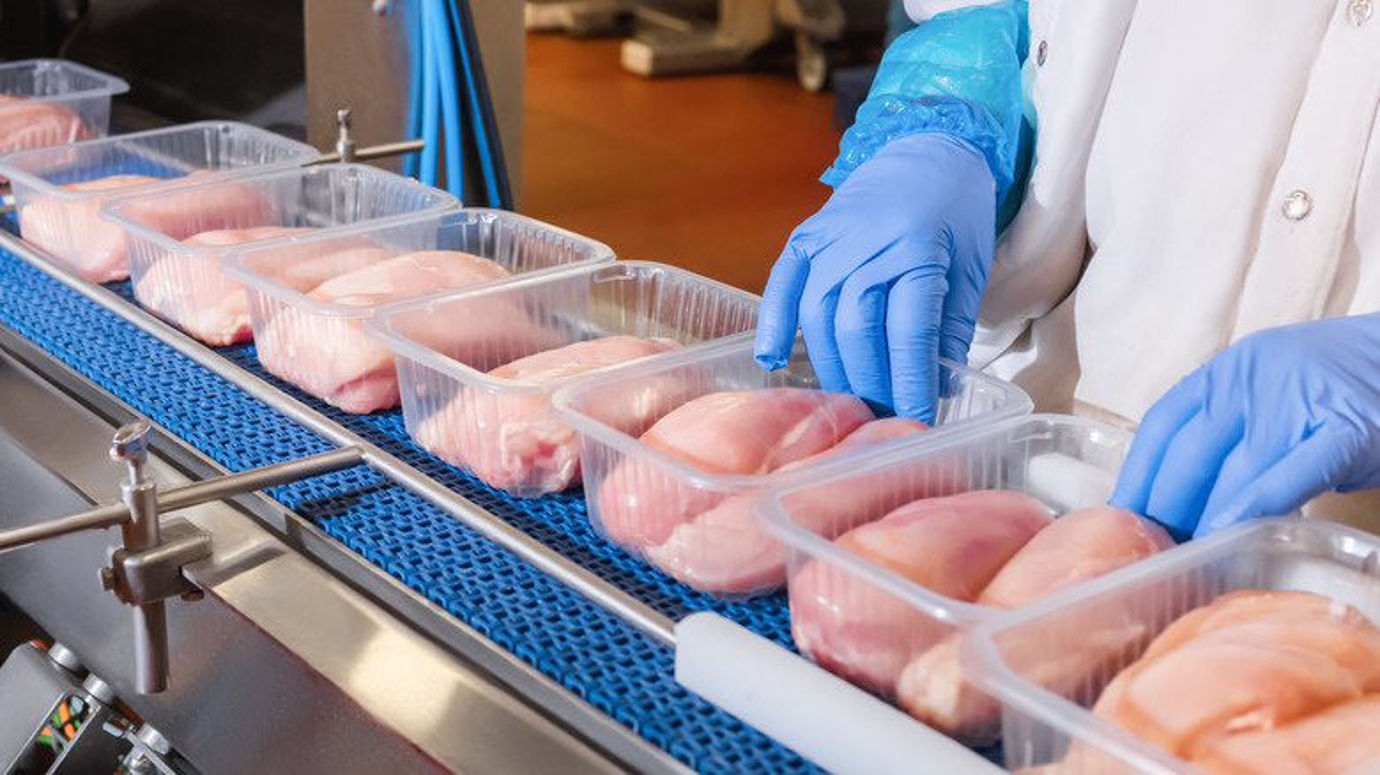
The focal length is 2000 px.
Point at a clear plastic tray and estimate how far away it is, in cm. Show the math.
Pixel: (715, 487)
Opposite edges: (584, 480), (1027, 399)
Size in pixels = sqrt((1027 - 584)^2 + (480 - 399)^2) = 450 px
True size ≈ 21.9 cm
Distance = focal length * true size / size in pixels = 2000 * 21.9 / 450 = 97.3 cm
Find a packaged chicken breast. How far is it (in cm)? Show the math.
Pixel: (740, 457)
Opposite edges: (588, 492), (1023, 393)
Size in pixels = sqrt((1023 - 588)^2 + (492 - 393)^2) = 446 px
True size ≈ 21.6 cm
Distance = focal length * true size / size in pixels = 2000 * 21.6 / 446 = 96.9 cm
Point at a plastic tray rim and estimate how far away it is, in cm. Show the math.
Pixel: (740, 480)
Opposite edges: (556, 416), (1027, 413)
Size in pixels = sqrt((1027 - 556)^2 + (416 - 413)^2) = 471 px
True size ≈ 22.5 cm
Distance = focal length * true size / size in pixels = 2000 * 22.5 / 471 = 95.5 cm
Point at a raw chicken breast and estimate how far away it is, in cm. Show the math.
Pixel: (758, 552)
Opposite edges: (676, 577), (927, 425)
Size in pixels = sqrt((927 - 676)^2 + (577 - 425)^2) = 293 px
True size ≈ 13.6 cm
Distance = focal length * true size / size in pixels = 2000 * 13.6 / 293 = 92.8 cm
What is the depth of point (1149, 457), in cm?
92.8
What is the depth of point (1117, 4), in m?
1.130
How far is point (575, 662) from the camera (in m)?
0.882
